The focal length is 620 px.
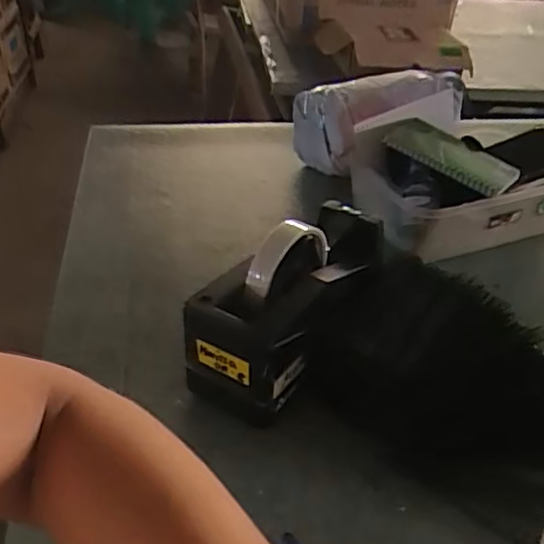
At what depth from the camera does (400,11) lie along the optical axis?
1.709 metres

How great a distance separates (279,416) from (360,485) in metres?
0.075

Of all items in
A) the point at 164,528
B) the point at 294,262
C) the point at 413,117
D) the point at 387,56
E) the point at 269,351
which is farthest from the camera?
the point at 387,56

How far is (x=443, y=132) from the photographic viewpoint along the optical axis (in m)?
0.751

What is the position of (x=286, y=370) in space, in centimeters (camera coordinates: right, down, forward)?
(1.0, 6.9, 43.5)

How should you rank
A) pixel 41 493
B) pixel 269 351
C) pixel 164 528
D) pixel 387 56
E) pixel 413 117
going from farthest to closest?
pixel 387 56, pixel 413 117, pixel 269 351, pixel 41 493, pixel 164 528

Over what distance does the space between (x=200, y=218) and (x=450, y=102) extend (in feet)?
1.107

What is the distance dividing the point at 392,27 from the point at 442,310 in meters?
1.480

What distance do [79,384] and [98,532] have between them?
7.5cm

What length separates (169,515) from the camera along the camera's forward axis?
22.9cm

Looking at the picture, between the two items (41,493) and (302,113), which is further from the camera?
(302,113)

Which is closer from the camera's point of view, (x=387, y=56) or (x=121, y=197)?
(x=121, y=197)

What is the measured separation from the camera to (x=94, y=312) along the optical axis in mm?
596

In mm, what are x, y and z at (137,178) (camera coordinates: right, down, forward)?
(-165, -114, 773)

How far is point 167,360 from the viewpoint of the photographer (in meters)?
0.536

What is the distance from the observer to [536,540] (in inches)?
15.55

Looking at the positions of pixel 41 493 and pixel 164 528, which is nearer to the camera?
pixel 164 528

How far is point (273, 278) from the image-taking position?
0.453 metres

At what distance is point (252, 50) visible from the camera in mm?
1866

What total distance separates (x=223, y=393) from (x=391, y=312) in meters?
0.140

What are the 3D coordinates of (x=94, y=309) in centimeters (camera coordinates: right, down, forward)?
(-17.0, 3.6, 59.8)

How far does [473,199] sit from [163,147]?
1.508 ft

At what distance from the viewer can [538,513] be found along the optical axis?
0.411 metres
